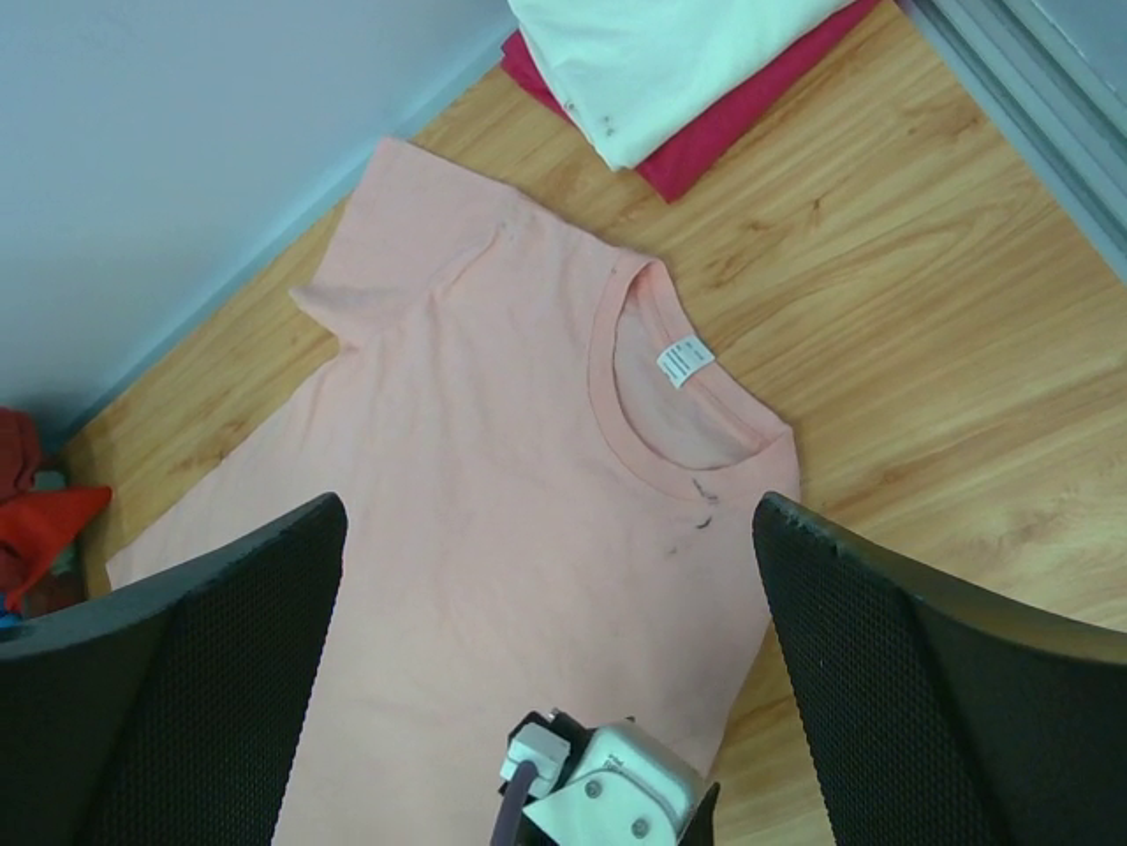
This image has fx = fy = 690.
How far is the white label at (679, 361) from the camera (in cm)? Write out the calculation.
Physical size ≈ 3.1 cm
Edges: (666, 373), (703, 343)
Size in the image = √((703 - 666)² + (373 - 343)²) = 48 px
Distance from the camera = focal length × physical size / size in the image = 690 × 3.1 / 48 = 44.6 cm
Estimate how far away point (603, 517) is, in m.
0.47
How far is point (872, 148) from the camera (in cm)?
42.0
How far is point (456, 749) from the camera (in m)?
0.50
